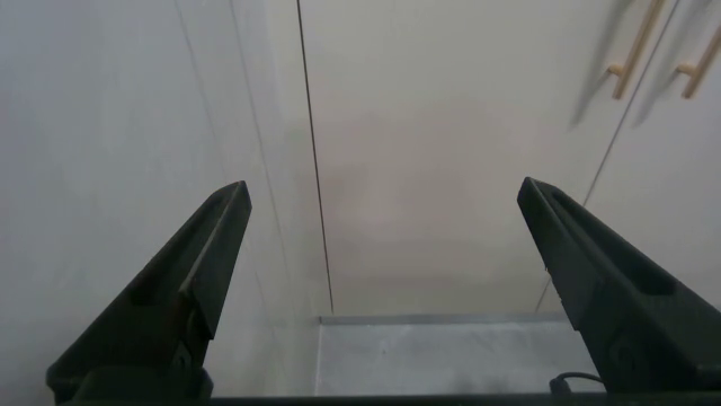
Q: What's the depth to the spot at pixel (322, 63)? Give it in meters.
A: 0.388
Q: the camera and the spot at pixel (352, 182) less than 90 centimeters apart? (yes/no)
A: yes
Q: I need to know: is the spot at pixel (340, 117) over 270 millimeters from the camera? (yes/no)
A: yes
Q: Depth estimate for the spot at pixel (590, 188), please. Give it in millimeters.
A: 514
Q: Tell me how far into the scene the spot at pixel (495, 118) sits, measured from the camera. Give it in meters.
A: 0.440
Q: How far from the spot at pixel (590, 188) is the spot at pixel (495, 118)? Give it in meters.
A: 0.196
